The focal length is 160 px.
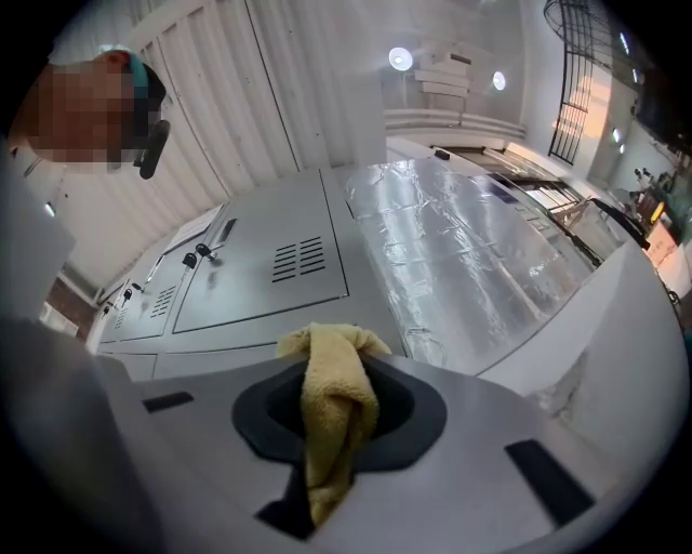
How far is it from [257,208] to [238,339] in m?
0.298

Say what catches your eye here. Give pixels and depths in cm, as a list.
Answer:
- cloth (333,412): 7.2 cm

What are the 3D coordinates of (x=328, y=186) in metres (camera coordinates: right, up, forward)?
(-0.039, 0.183, 0.323)

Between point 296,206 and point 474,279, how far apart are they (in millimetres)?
335

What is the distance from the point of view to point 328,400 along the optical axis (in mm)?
73

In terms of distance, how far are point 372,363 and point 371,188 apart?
1.529 ft

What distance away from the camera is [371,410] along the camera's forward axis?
74mm

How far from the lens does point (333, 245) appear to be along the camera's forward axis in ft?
0.672

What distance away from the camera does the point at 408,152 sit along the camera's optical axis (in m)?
1.733

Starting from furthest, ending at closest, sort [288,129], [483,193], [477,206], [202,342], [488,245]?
[288,129] > [483,193] > [477,206] > [488,245] > [202,342]

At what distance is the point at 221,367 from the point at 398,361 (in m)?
0.169

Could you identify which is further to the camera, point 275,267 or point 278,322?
point 275,267

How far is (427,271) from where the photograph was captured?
24.5 cm

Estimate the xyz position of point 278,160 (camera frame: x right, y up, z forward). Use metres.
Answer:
(-0.595, 0.981, 1.205)

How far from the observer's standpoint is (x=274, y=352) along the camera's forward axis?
13.3 centimetres

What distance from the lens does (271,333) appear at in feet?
0.476

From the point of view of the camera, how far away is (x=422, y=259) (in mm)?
261

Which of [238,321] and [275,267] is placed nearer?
[238,321]
